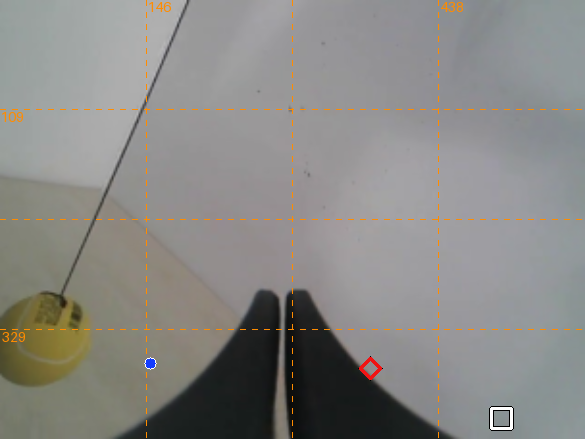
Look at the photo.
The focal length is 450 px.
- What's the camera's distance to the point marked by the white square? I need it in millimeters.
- 669 mm
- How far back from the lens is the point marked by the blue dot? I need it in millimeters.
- 666 mm
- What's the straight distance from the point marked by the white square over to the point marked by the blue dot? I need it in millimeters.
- 507 mm
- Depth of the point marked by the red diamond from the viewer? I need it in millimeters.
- 767 mm
